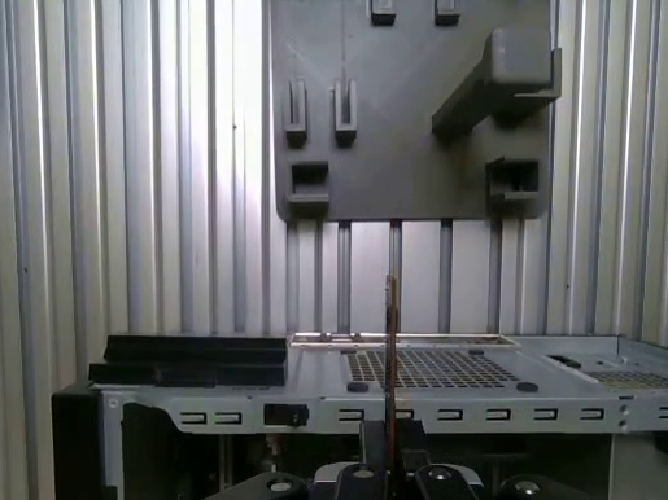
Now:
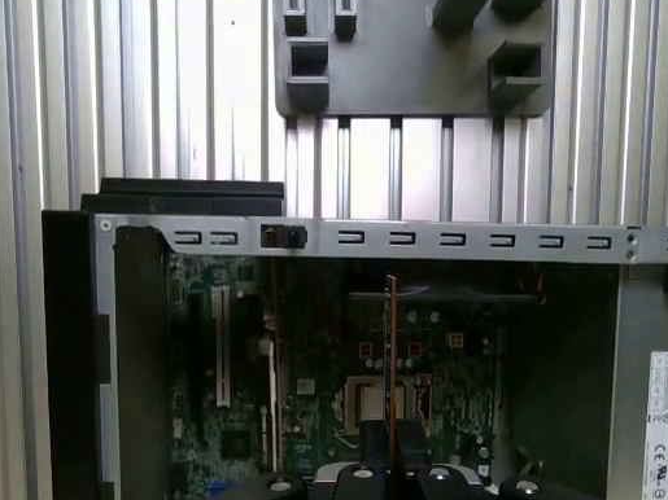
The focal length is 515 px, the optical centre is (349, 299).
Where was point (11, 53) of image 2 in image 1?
[16, 162]
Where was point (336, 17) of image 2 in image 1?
[336, 129]
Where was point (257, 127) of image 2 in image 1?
[258, 231]
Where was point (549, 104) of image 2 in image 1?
[546, 206]
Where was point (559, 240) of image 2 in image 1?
[553, 412]
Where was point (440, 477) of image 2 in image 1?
on the gripper
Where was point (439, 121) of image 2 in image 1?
[438, 222]
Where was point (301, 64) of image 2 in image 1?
[302, 175]
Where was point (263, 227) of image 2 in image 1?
[267, 406]
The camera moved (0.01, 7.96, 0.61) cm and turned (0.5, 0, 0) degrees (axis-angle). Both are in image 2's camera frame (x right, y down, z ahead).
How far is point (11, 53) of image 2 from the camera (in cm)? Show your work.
Same point in image 1: (16, 162)
Lens distortion: small
Corrected for the turn = (16, 162) rotated by (-0.5, 0, 0) degrees = (17, 167)
Disparity in y = 167 - 53 = 114 px
Pixels from centre = 167 - 299 = -132 px
Depth = (focal length * move down - pixels from centre * move ahead) / disparity = (515 * 7.96 - (-132) * 0.61) / 114 = (4099.4 - (-80.52)) / 114 = 4179.92 / 114 = 36.7 cm
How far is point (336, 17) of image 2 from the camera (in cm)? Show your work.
Same point in image 1: (336, 129)
Lens distortion: small
Corrected for the turn = (336, 129) rotated by (-0.5, 0, 0) degrees = (336, 134)
Disparity in y = 134 - 17 = 117 px
Pixels from centre = 134 - 299 = -165 px
Depth = (focal length * move down - pixels from centre * move ahead) / disparity = (515 * 7.96 - (-165) * 0.61) / 117 = (4099.4 - (-100.65)) / 117 = 4200.05 / 117 = 35.9 cm
